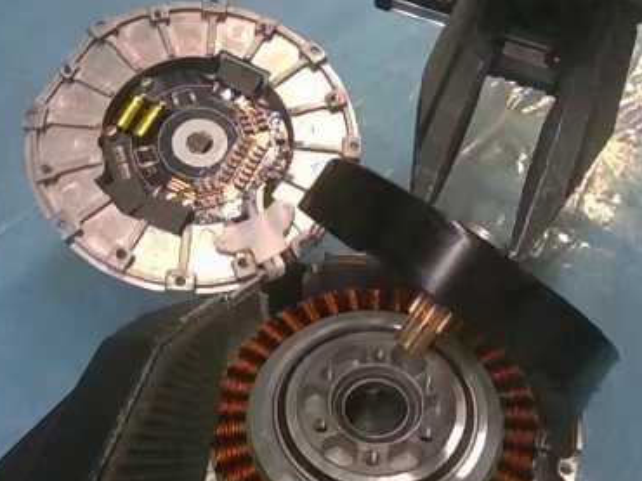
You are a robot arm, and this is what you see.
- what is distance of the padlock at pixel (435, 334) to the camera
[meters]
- Not in frame
